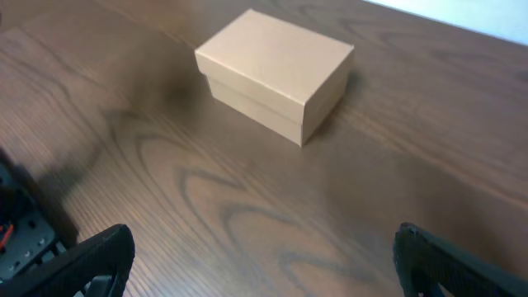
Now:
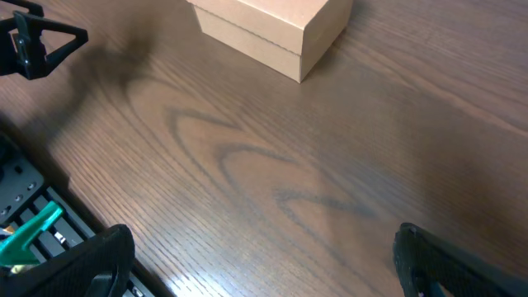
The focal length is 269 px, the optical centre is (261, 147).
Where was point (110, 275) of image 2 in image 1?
on the gripper
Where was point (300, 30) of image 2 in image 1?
[301, 105]
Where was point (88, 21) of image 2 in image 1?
[110, 83]
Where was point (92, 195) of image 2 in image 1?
hidden
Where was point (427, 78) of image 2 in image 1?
[419, 145]
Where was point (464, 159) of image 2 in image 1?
[459, 225]
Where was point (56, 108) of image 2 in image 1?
[73, 163]
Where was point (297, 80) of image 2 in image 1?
[299, 144]
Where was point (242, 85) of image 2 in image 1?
[247, 147]
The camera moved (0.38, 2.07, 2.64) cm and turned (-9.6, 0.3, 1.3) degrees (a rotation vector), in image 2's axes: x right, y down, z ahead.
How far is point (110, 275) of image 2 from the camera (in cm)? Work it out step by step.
Same point in image 1: it moves with the camera, so can't triangulate
Depth by eye ≈ 8.3 cm
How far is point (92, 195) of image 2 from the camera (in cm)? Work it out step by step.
Same point in image 1: hidden, so can't triangulate
Depth by eye ≈ 34.4 cm
